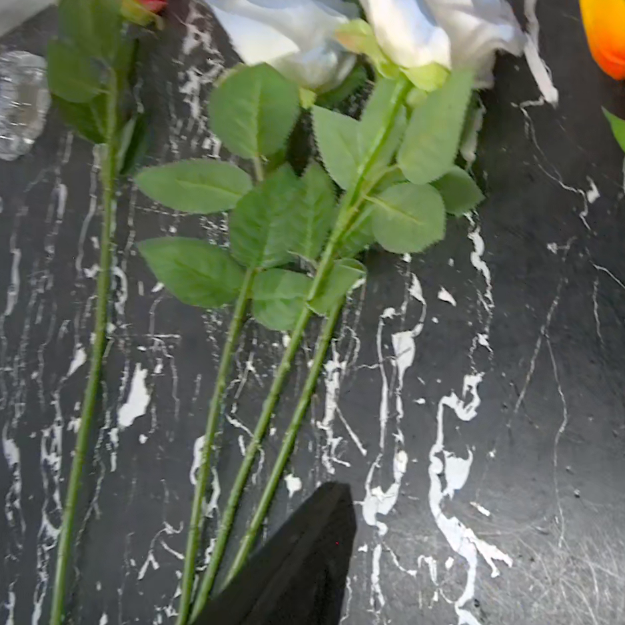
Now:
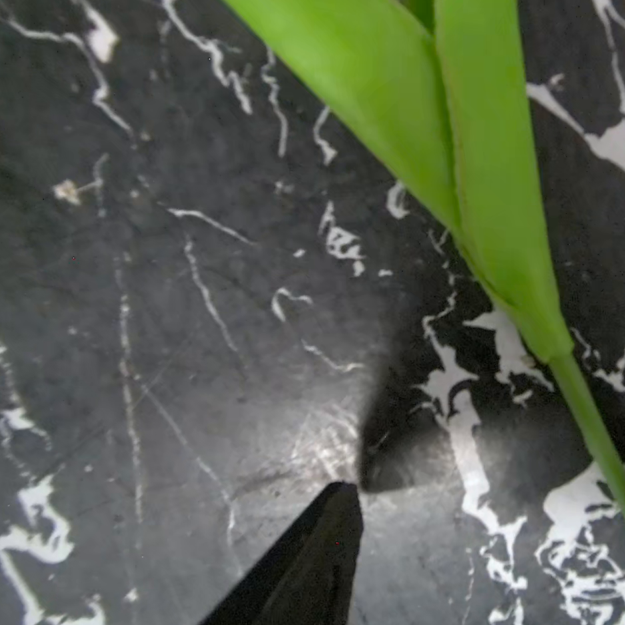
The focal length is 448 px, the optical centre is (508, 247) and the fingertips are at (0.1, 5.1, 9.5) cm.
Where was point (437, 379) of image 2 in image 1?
out of view
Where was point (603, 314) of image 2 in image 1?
out of view
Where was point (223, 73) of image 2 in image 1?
out of view
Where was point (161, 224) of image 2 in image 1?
[587, 270]
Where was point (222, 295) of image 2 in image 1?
[603, 308]
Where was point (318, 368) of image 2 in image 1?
out of view
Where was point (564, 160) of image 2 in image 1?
out of view
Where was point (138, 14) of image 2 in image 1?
[611, 188]
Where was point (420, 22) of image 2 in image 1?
out of view
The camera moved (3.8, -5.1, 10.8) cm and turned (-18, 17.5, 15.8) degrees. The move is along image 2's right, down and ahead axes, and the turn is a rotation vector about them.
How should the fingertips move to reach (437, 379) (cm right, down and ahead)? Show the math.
Match in image 1: out of view, so can't triangulate
Estimated depth ≈ 9.6 cm
Right of the camera ≈ -1.5 cm
Down from the camera ≈ 2.6 cm
From the fingertips = (right, down, depth) − fingertips = (-1.5, 2.6, 9.6) − (0.1, 5.1, 9.5) = (-1.6, -2.5, 0.1) cm
Is that point where the fingertips would close? no
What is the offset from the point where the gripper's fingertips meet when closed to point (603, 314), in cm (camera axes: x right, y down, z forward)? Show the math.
Match in image 1: out of view, so can't triangulate
Estimated depth ≈ 9.1 cm
Right of the camera = (x − centre x) × depth / focal length = (603 − 508) × 9.1 / 448 = 1.9 cm
Down from the camera = (y − centre y) × depth / focal length = (314 − 247) × 9.1 / 448 = 1.4 cm
From the fingertips = (right, down, depth) − fingertips = (1.9, 1.4, 9.1) − (0.1, 5.1, 9.5) = (1.8, -3.7, -0.4) cm
Is that point where the fingertips would close? no
